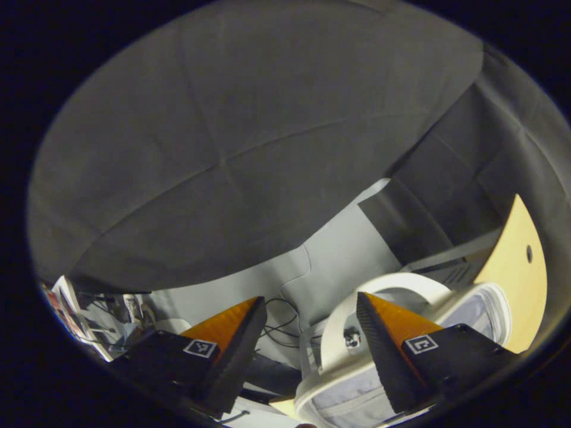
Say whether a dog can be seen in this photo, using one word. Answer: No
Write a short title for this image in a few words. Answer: Gripper beside dark grey fabric
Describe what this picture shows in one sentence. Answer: A fisheye view shows two black gripper fingers with orange parts in front of a white rounded object, with a large expanse of dark grey fabric above and a thin dark cable on a pale surface.
Verify: the spot at pixel (329, 124) has smaller depth from the camera than the point at (339, 256). Answer yes or no. Answer: Yes.
Which is the more faraway one, the spot at pixel (325, 185) or the spot at pixel (194, 114)? Answer: The spot at pixel (325, 185).
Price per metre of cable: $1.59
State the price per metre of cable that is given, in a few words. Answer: $1.59 per metre
